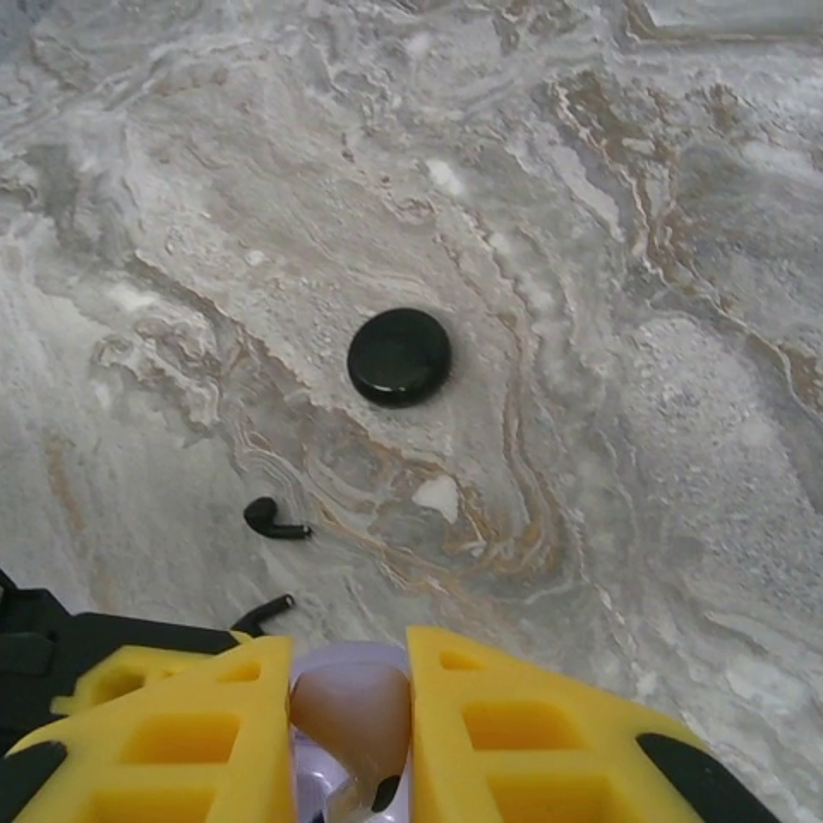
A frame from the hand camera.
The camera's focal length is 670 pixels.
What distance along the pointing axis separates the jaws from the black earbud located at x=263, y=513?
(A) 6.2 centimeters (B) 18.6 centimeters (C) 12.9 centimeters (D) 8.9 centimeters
(B) 18.6 centimeters
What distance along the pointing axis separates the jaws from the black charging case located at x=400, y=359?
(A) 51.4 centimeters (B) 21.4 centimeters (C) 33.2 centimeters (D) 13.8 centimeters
(B) 21.4 centimeters
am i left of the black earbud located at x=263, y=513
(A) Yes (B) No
(B) No
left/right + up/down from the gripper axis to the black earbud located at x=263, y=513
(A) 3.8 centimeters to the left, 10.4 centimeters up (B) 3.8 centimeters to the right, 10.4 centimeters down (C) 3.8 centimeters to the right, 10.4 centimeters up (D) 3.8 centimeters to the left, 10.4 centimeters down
(D) 3.8 centimeters to the left, 10.4 centimeters down
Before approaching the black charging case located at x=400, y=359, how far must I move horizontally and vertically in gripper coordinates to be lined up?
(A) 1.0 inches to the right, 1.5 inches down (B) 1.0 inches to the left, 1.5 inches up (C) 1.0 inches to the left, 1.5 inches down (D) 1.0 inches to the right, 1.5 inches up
(A) 1.0 inches to the right, 1.5 inches down
